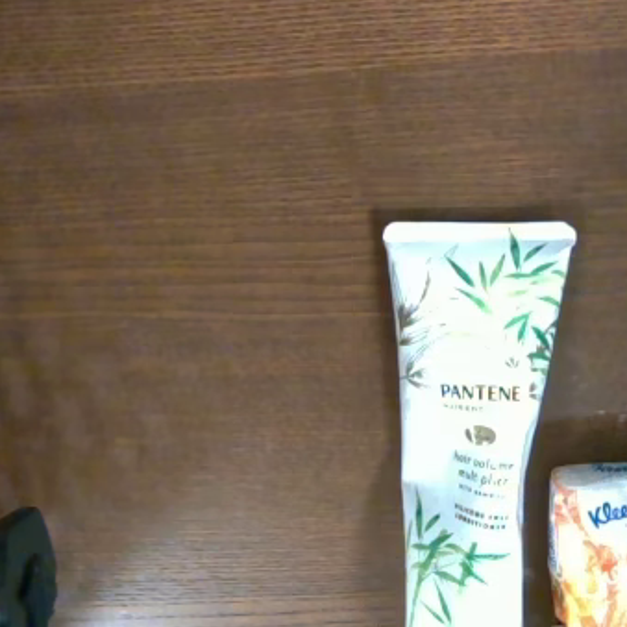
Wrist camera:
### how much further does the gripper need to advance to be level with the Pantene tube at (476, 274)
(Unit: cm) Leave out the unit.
15.3

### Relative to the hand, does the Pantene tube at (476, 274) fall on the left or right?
right

